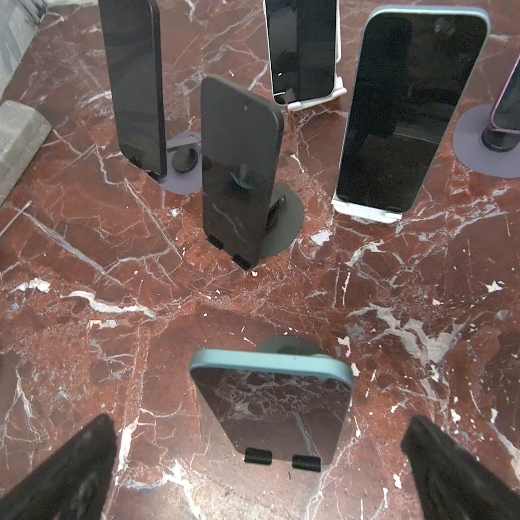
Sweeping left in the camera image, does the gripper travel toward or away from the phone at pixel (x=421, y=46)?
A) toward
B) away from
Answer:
B
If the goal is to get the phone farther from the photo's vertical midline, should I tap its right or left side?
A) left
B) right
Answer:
A
